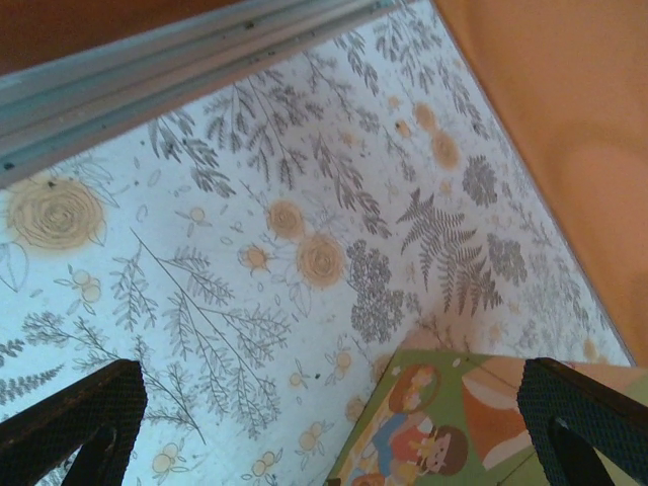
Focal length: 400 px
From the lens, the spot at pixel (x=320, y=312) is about 29.7cm away.
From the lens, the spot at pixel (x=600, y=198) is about 48.5cm away.
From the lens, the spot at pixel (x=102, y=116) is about 24.7cm away.
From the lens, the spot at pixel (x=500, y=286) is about 41.5cm away.
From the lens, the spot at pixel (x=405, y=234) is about 35.6cm away.
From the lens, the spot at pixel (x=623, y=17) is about 37.9cm away.
